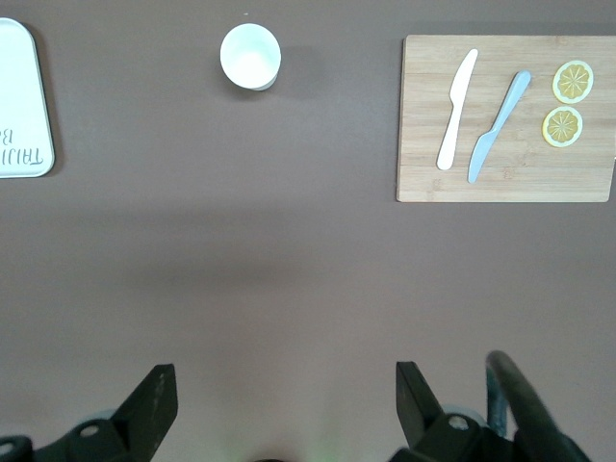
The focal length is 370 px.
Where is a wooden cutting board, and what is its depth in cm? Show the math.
Position in the image: (423, 173)
Edge pixels: (505, 36), (505, 202)
Size in the image = 202 − 36 = 166 px
Actual size ≈ 23.8 cm
Depth = focal length × actual size ÷ size in the image = 370 × 23.8 ÷ 166 = 53.0 cm
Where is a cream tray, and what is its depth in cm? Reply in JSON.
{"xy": [20, 116], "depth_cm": 55.3}
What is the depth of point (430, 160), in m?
0.558
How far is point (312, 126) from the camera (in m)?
0.562
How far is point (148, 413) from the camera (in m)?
0.124
